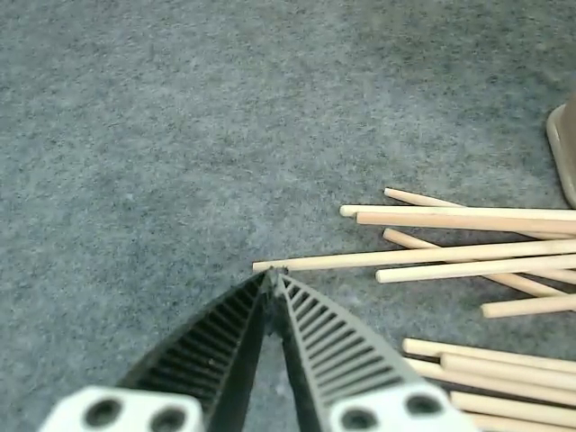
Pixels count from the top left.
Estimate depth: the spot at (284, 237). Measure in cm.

19.3 centimetres

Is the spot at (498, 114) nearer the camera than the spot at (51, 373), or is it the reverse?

the spot at (51, 373)

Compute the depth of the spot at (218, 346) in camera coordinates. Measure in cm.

9.6 centimetres

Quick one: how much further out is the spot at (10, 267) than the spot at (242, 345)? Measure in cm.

10.4 centimetres

